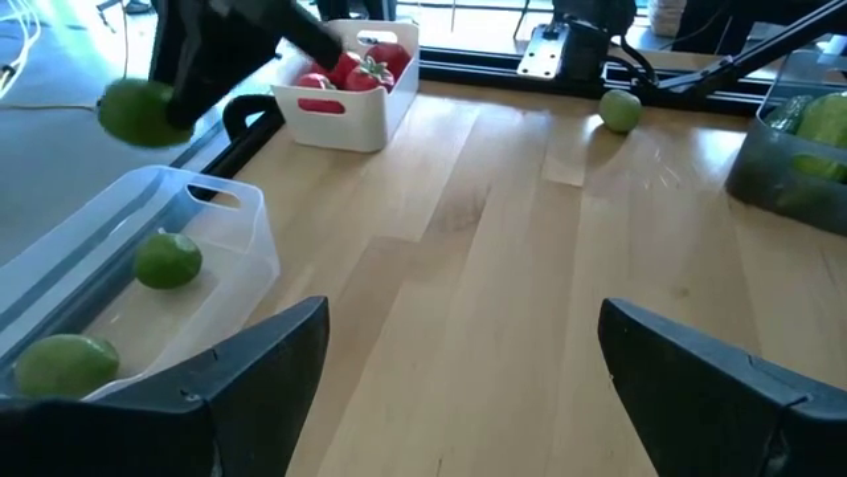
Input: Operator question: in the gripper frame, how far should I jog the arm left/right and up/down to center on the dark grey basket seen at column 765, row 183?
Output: right 31.6 cm, then down 3.1 cm
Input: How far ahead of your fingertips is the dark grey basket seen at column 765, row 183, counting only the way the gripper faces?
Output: around 31.0 cm
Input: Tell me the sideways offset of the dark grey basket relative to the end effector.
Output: right 31.6 cm
